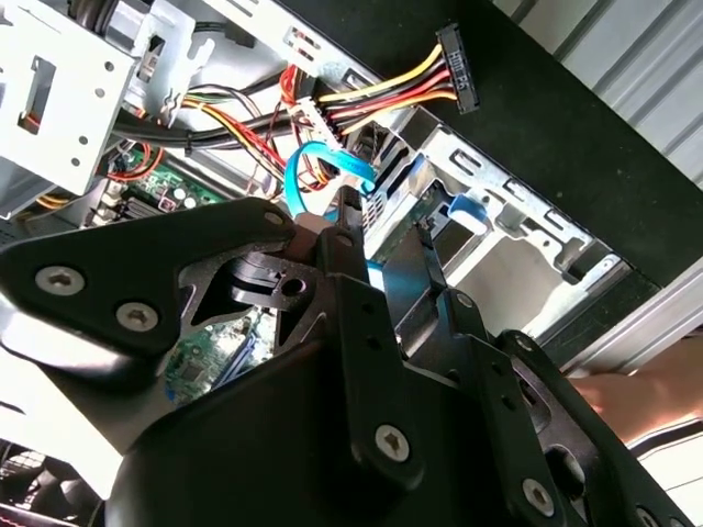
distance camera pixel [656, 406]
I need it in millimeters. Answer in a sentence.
Pixel [656, 406] appears at a camera distance of 423 millimetres.

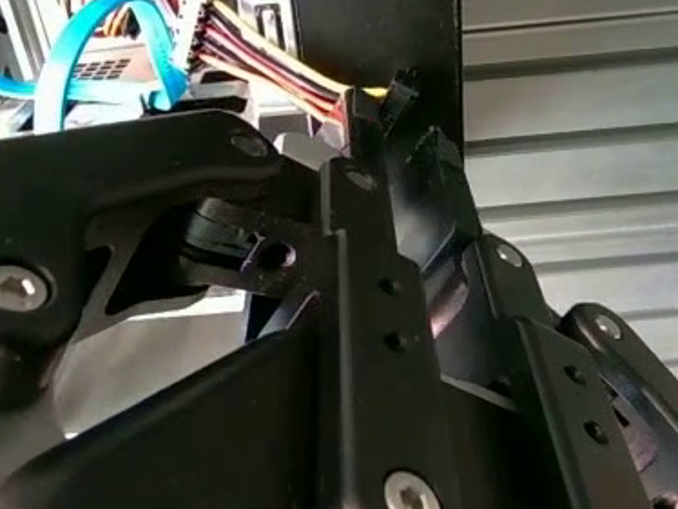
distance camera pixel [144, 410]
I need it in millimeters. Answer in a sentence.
Pixel [144, 410] appears at a camera distance of 71 millimetres.

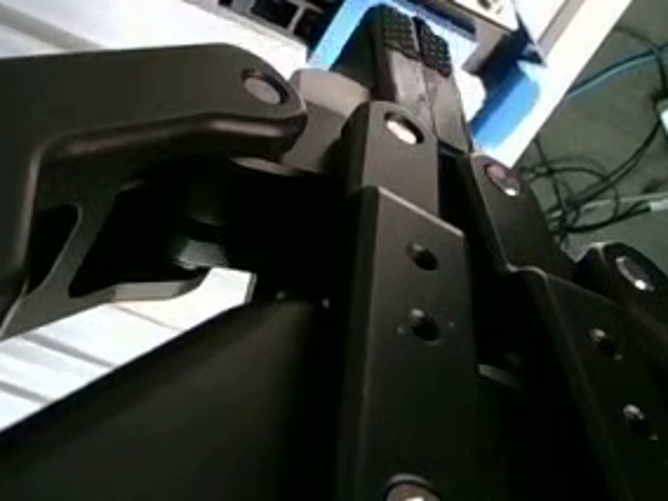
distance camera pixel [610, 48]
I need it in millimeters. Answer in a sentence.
Pixel [610, 48] appears at a camera distance of 1247 millimetres.

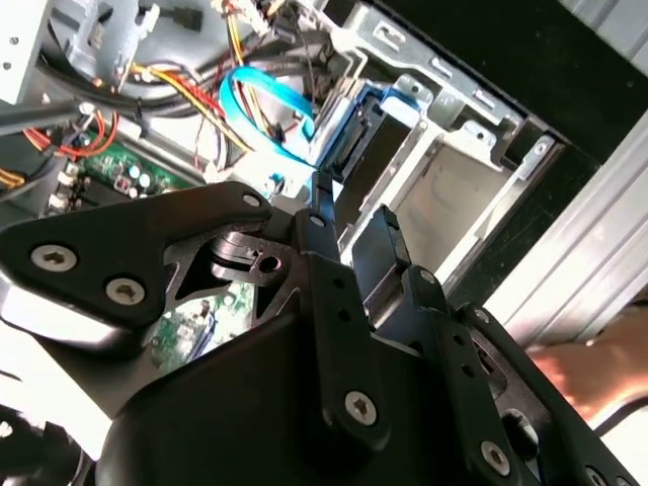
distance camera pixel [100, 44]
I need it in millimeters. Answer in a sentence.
Pixel [100, 44] appears at a camera distance of 241 millimetres.

